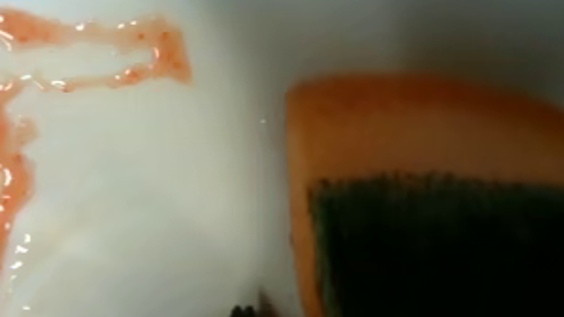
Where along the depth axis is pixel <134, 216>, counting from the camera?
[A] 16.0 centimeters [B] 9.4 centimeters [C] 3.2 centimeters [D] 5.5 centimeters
[B] 9.4 centimeters
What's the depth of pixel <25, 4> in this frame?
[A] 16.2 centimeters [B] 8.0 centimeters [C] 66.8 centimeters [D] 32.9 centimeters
[B] 8.0 centimeters
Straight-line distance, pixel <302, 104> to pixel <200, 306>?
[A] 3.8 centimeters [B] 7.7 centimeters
[A] 3.8 centimeters
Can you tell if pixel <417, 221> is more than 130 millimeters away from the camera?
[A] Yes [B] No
[B] No
